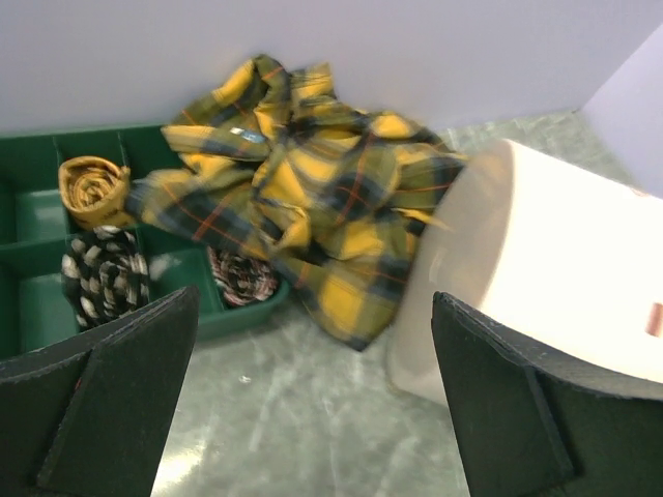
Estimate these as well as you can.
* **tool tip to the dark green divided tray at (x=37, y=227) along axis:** 0.210 m
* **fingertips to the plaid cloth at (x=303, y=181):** 0.280 m
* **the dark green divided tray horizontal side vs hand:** Left
